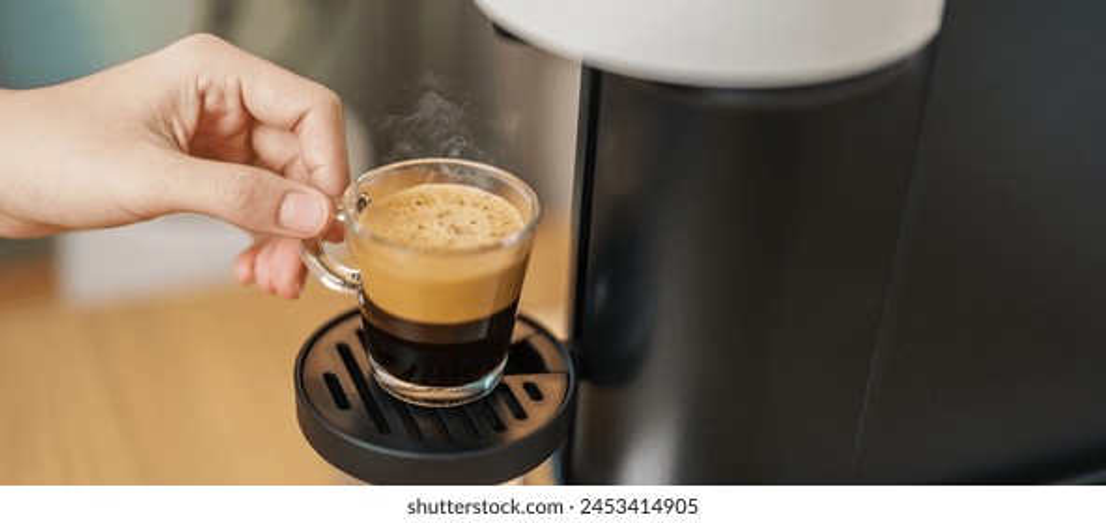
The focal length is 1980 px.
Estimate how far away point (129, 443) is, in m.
0.882
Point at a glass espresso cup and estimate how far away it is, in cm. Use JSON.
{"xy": [434, 273], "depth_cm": 64.6}
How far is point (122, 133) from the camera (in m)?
0.713
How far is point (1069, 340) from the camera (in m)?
0.722
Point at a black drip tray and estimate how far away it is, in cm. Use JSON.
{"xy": [430, 430], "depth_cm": 66.4}
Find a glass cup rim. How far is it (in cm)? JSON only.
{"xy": [462, 163], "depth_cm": 69.1}
